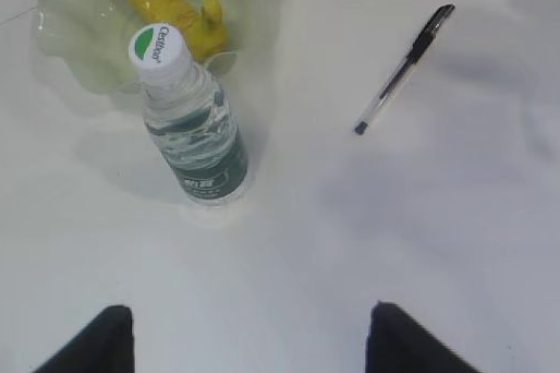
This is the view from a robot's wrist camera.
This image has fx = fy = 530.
Q: in the gripper's frame, how should the end effector translate to align with the pen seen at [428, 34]?
a: right 16 cm; up 4 cm
b: left 16 cm; down 4 cm
c: right 16 cm; down 4 cm
d: left 16 cm; up 4 cm
-> a
How far left/right must the TCP travel to sit in line with the bottle?
a: left 3 cm
b: right 3 cm
-> a
Along the gripper's pointing direction, would the bottle lie beyond a 50 cm advance?
a: No
b: Yes
-> a
